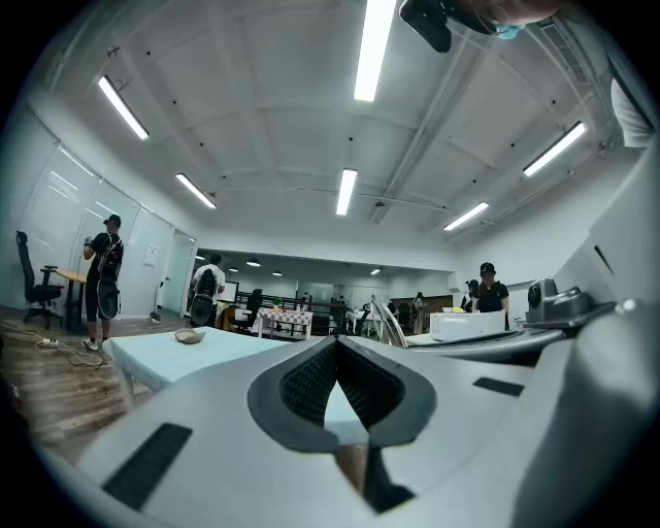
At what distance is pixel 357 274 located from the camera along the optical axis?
5372 millimetres

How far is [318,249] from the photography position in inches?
159.76

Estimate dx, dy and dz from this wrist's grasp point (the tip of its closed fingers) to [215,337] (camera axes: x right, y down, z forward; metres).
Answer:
(-0.785, 0.456, 0.725)

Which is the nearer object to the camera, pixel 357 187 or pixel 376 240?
pixel 357 187

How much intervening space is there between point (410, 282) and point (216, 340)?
18.092ft

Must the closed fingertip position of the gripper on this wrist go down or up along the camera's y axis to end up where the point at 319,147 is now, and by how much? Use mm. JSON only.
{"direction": "up", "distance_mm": 2115}

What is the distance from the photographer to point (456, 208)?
121.88 inches

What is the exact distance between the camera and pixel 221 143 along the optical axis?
7.328 ft

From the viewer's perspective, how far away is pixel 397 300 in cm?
512.6

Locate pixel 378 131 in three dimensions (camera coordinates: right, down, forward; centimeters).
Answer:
(74.3, -204.7, 196.9)

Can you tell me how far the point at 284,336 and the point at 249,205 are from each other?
384.4cm

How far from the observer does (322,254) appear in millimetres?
4028

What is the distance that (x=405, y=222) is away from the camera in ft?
13.682

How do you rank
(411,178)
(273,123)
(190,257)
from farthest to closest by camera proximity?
(190,257), (411,178), (273,123)

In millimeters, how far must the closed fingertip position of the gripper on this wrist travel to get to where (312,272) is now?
5430

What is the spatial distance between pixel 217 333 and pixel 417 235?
4.966 metres

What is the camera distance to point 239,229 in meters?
4.083

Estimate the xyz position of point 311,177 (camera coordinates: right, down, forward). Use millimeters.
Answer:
(-437, -1867, 3209)

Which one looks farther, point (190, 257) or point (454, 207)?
point (190, 257)

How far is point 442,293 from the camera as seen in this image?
4615 mm

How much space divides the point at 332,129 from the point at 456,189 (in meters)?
2.700

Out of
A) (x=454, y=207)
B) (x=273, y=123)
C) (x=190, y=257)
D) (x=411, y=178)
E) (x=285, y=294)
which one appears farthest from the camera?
(x=285, y=294)

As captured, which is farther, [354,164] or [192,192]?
[192,192]

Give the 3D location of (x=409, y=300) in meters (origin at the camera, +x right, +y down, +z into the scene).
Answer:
(2.661, 1.332, 4.888)

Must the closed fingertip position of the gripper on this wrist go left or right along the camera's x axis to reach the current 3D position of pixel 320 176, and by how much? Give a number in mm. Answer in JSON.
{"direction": "left", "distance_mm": 257}

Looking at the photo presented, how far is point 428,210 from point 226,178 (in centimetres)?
518.1

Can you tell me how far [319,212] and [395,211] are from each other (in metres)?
2.083
